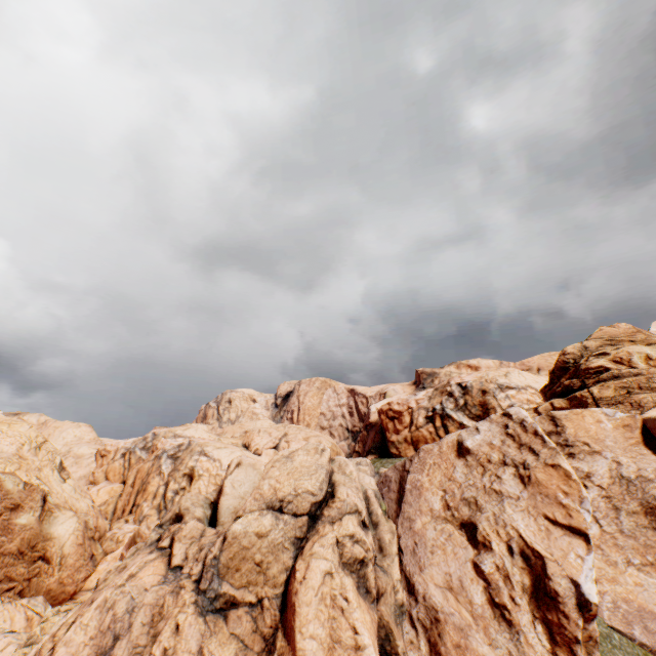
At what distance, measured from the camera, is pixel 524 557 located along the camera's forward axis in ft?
26.6

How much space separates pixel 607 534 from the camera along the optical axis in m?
9.19

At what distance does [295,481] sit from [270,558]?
2.00 meters

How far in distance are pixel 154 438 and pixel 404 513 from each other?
70070 mm

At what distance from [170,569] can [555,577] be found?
33.7 feet

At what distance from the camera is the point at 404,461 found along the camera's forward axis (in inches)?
459

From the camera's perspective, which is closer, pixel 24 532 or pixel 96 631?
pixel 96 631

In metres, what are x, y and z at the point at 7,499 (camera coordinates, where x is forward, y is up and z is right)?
(27.69, -14.49, -27.04)

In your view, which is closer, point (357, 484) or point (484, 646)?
point (484, 646)

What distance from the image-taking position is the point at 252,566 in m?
8.98

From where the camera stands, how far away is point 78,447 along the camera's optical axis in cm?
7019

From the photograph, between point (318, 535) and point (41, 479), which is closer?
point (318, 535)

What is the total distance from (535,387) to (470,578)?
60143 millimetres

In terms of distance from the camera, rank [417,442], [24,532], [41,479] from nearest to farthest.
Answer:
1. [24,532]
2. [41,479]
3. [417,442]

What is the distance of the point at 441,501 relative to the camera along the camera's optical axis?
1005 cm

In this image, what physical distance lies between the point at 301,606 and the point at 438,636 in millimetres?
3446

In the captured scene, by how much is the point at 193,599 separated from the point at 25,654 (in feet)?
34.6

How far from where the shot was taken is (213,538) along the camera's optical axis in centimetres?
1030

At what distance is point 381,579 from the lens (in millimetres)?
8648

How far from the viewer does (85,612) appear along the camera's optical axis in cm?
843

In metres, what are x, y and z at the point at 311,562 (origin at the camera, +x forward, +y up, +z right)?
(8.09, -5.77, -0.42)

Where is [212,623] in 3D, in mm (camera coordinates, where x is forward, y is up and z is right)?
(8320, -7501, -2925)

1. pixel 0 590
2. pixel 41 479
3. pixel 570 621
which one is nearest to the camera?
pixel 570 621
